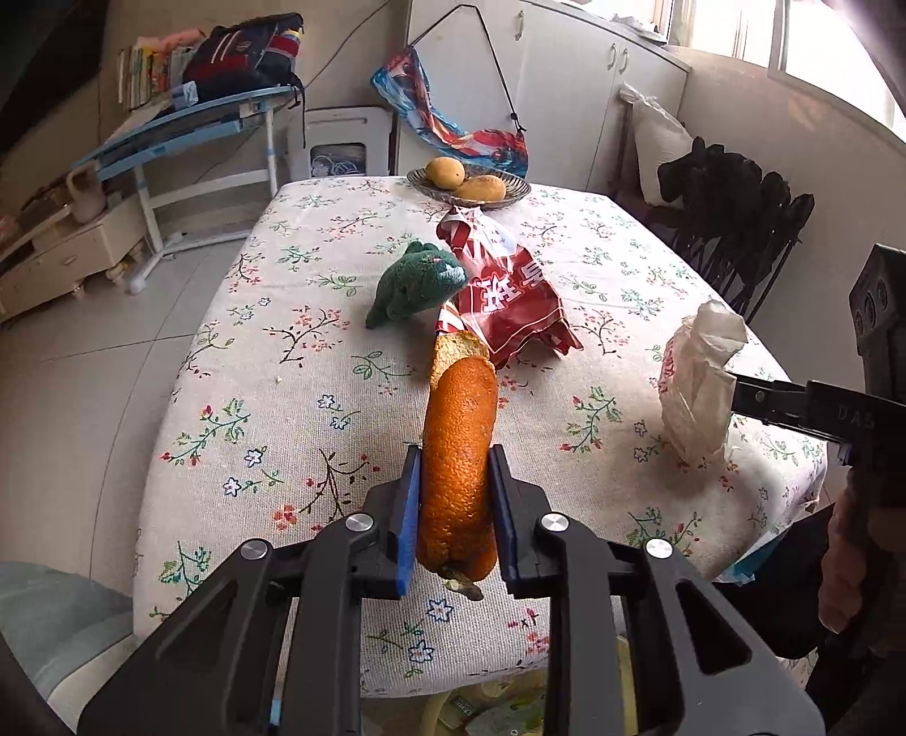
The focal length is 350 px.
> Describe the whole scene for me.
A table with a flowered cloth stands in a room with white cupboards and a bright window. Several items are on the table, and two grippers are holding things over it. Behind it are a blue desk with a backpack and books, and some dark folded items by the wall.
> How wide must the gripper open to fit around the green plush toy seen at (419,281)?
3.3 centimeters
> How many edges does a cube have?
A cube has twelve edges.
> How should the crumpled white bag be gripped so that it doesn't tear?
Close the jaws gently on a gathered part of it and lift slowly.
> Where along the depth axis is the orange peel seen at (459,453), counting from the camera?
10.9 centimeters
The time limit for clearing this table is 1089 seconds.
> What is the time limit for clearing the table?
1089 seconds
> which is nearer, the green plush toy seen at (419,281) or the red snack bag seen at (504,295)
the green plush toy
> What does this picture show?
It shows a gripper holding a piece of orange peel above a table with a flowered cloth, while a second gripper at the right holds a crumpled white bag.
